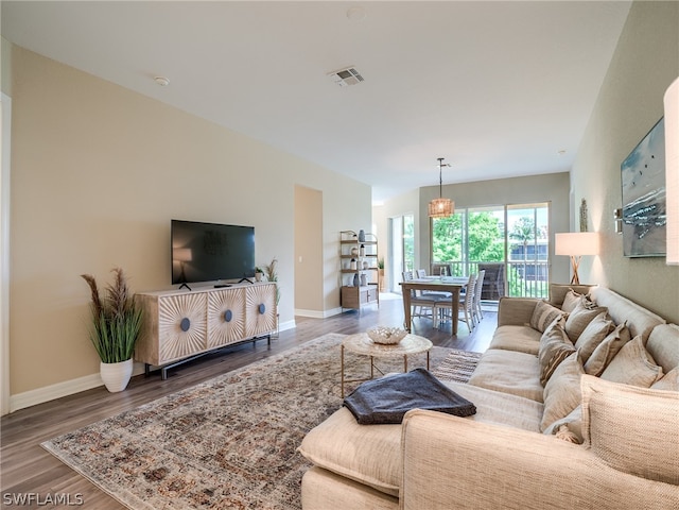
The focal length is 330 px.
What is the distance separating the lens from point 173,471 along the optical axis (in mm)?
1860

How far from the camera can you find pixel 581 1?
2.21 meters

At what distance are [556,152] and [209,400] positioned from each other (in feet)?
20.4

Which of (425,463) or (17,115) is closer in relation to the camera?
(425,463)

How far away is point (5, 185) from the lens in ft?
8.46

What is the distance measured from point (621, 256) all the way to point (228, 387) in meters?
3.50

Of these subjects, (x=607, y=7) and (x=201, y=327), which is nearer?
(x=607, y=7)

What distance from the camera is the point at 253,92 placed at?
3.47 metres

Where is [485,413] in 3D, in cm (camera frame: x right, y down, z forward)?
(69, 75, 157)

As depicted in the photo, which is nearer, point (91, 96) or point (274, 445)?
point (274, 445)

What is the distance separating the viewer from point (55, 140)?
2904 mm

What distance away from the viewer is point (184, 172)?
3.93m

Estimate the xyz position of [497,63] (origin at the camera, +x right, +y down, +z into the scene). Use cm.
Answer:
(137, -167, 291)

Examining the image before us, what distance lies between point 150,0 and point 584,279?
19.0 ft

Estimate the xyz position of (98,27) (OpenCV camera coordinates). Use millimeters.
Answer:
(-1770, -1669, 2445)

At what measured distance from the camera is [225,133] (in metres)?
4.44

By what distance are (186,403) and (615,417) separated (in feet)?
9.32

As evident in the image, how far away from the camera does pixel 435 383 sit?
1798mm

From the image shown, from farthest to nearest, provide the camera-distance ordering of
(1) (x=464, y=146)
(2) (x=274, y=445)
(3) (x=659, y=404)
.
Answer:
(1) (x=464, y=146)
(2) (x=274, y=445)
(3) (x=659, y=404)

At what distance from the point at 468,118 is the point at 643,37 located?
2104 millimetres

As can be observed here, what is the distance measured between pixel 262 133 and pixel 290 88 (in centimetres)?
139

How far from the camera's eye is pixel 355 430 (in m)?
1.43

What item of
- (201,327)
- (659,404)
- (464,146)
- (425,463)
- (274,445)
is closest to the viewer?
(659,404)
